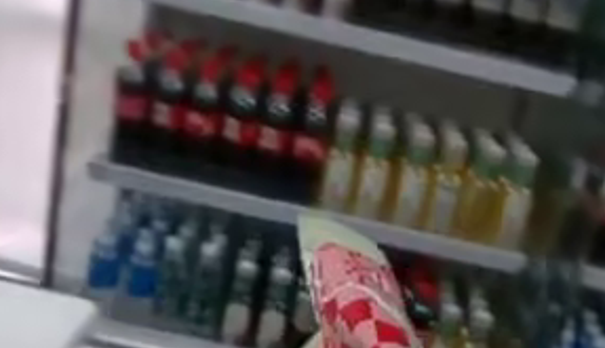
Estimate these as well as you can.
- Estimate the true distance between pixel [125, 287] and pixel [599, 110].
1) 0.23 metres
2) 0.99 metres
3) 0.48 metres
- 2
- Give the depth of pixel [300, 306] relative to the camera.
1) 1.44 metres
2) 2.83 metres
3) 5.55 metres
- 1
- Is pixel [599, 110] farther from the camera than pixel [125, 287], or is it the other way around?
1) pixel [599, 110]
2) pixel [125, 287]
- 2
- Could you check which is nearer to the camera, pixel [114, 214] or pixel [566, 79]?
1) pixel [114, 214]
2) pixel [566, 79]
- 2
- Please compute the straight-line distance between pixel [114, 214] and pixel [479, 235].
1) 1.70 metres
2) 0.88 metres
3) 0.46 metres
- 2
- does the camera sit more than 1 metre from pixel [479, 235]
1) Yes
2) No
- 1
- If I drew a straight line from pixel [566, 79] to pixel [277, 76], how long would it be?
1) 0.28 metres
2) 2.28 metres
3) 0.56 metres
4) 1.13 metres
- 3
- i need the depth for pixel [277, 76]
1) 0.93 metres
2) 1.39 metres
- 2
